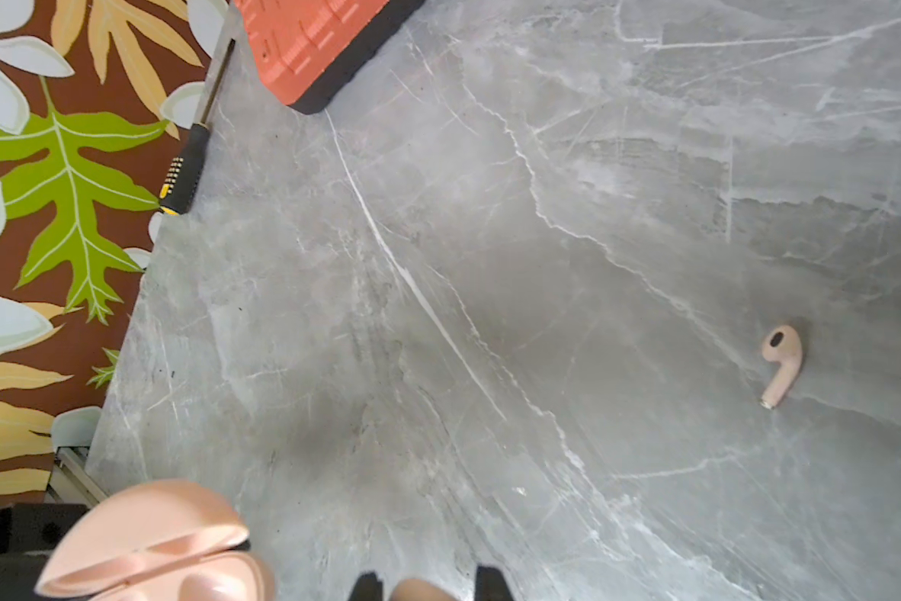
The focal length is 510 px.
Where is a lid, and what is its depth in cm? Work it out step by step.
Location: (158, 525)
Edge pixels: (118, 492), (146, 573)
Span in the image = √((146 − 118)² + (573 − 492)²) = 86 px
Actual span ≈ 2.0 cm
Depth = focal length × actual span / span in the image = 510 × 2.0 / 86 = 11.9 cm
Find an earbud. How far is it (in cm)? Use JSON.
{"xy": [783, 343], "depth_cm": 21.7}
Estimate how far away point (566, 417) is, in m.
0.269
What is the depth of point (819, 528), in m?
0.202
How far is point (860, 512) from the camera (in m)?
0.196
